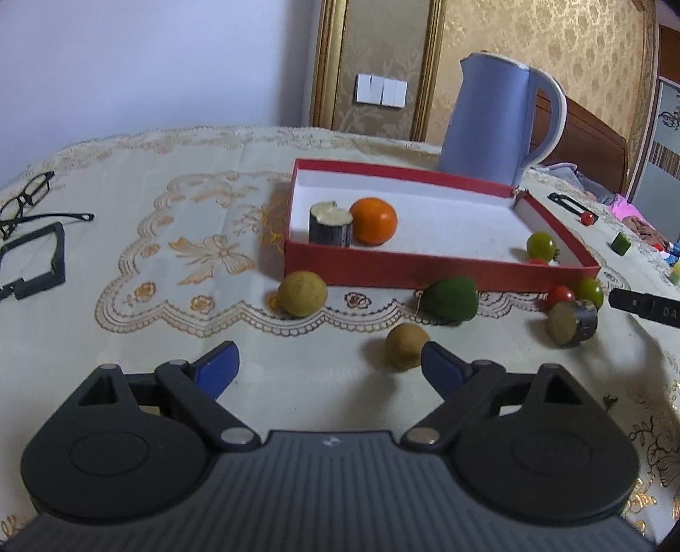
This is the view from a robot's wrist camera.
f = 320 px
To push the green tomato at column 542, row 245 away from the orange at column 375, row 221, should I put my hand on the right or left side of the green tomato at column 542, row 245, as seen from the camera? left
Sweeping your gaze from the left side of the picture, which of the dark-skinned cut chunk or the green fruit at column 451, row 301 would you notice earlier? the dark-skinned cut chunk
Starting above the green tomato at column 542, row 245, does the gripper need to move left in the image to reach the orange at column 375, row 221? yes
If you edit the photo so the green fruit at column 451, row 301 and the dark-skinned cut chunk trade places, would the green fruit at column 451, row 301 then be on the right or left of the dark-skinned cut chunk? left
